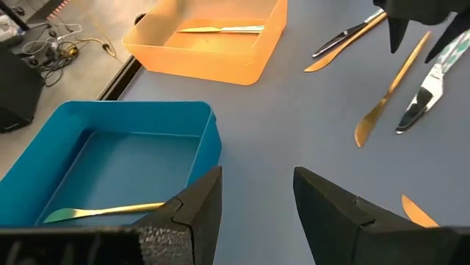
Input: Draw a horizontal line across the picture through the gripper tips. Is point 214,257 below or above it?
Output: below
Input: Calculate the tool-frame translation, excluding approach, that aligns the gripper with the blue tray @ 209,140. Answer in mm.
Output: 42 millimetres left, 43 millimetres down
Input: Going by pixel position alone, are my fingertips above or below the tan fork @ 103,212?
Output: above
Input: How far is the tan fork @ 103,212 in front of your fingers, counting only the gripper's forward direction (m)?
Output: approx. 0.154 metres
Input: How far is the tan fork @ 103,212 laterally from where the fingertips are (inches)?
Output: 7.2 inches left
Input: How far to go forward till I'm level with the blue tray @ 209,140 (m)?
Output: approx. 0.155 metres
